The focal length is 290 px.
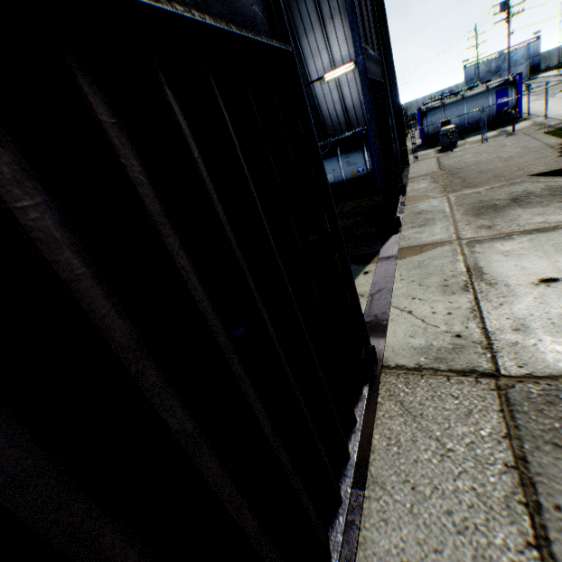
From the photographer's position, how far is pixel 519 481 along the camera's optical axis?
2.82m

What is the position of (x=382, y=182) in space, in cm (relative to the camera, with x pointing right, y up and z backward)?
(302, 294, -855)

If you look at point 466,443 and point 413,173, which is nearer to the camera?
point 466,443

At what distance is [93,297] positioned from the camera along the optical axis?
44.5 inches

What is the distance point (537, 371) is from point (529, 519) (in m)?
1.83

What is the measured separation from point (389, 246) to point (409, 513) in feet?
21.8

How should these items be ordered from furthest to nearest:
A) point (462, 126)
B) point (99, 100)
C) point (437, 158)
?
1. point (462, 126)
2. point (437, 158)
3. point (99, 100)

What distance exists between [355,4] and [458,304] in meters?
7.82

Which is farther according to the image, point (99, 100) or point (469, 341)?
point (469, 341)

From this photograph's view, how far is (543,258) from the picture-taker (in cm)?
563

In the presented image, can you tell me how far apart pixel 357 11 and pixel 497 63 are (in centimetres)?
6987

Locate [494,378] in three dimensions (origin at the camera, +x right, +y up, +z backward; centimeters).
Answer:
(282, -128, -383)

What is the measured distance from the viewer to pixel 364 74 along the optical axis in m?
7.41

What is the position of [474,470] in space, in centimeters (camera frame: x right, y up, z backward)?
(201, -196, -302)

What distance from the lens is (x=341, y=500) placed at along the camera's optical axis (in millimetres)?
3063

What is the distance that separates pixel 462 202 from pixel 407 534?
31.8 ft

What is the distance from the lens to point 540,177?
9.45 meters

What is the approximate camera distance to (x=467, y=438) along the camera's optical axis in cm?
330

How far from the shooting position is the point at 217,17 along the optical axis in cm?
203

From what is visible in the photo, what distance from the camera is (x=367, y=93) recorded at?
24.9ft

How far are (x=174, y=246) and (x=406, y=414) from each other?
371 cm

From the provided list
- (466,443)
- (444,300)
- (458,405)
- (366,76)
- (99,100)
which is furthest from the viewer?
(366,76)
